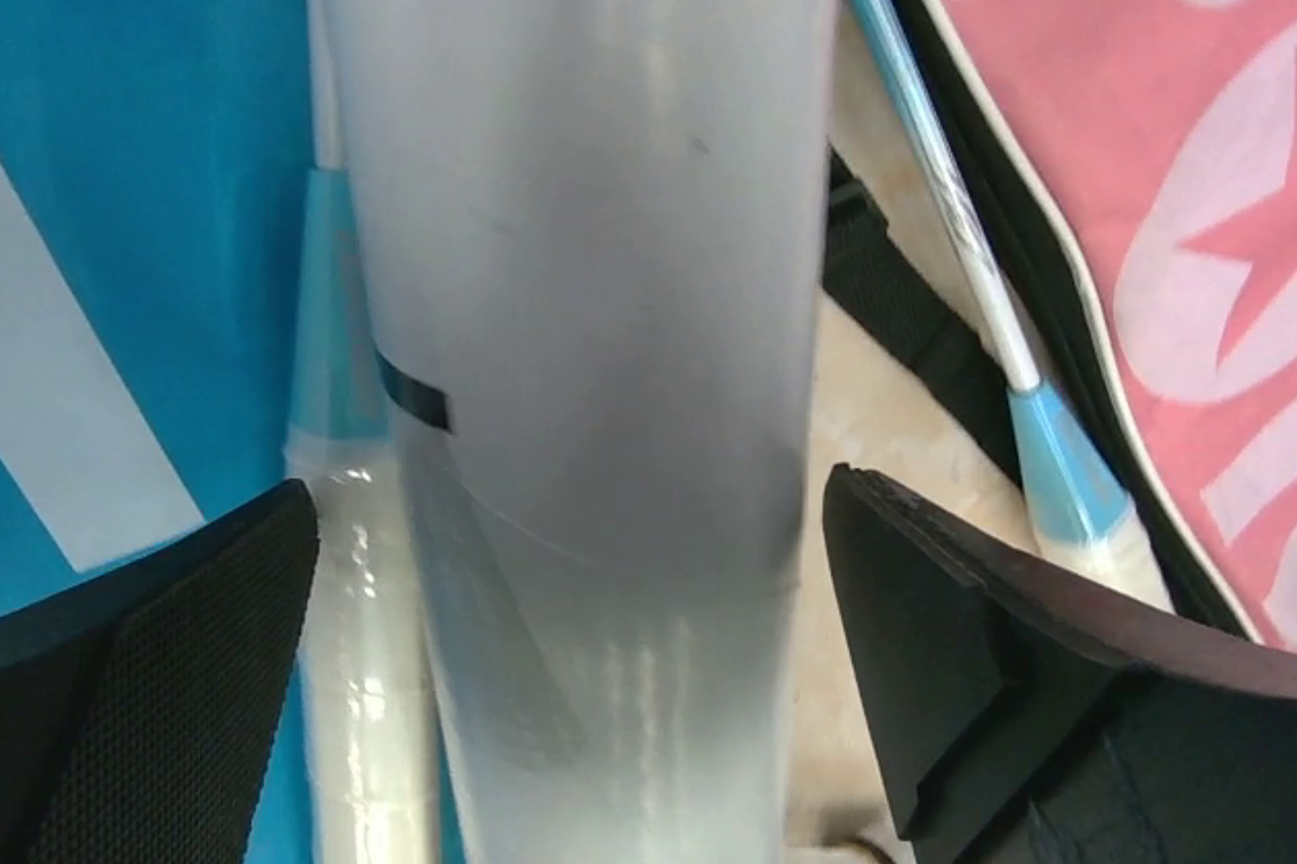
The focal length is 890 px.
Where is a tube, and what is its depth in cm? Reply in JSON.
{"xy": [582, 27], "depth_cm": 10.6}
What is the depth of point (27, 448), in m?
0.151
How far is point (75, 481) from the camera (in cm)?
15.5
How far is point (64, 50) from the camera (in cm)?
13.3
